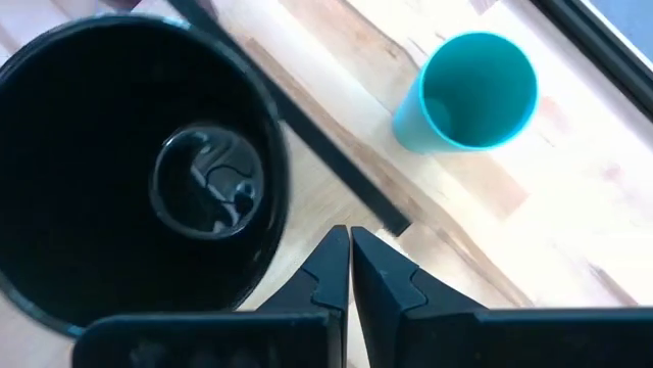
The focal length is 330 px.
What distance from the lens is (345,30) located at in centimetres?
34.3

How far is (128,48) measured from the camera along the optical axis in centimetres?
12.4

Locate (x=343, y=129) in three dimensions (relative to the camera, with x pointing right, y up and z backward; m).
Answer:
(0.018, 0.057, -0.341)

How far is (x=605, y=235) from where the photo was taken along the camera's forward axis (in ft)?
1.105

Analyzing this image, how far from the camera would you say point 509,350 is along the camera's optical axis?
3.6 cm

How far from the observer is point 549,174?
338 mm

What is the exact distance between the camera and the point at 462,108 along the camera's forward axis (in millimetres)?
309

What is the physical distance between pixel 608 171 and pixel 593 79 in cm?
9.6

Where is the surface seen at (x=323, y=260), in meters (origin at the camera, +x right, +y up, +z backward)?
(0.000, -0.018, -0.079)

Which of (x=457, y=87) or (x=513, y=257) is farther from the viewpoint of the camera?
(x=513, y=257)

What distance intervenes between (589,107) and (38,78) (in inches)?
17.17

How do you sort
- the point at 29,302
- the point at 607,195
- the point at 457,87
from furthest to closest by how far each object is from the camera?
the point at 607,195 → the point at 457,87 → the point at 29,302

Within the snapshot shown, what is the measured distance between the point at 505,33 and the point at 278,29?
23.6 cm

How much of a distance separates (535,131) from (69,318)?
0.391 metres

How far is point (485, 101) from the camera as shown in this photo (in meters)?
0.270

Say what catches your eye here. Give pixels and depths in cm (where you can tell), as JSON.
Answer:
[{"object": "mug", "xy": [133, 175]}, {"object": "green cup", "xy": [474, 91], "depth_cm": 27.8}]

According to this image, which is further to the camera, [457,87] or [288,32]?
[288,32]

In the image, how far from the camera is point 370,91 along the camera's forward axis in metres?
0.342
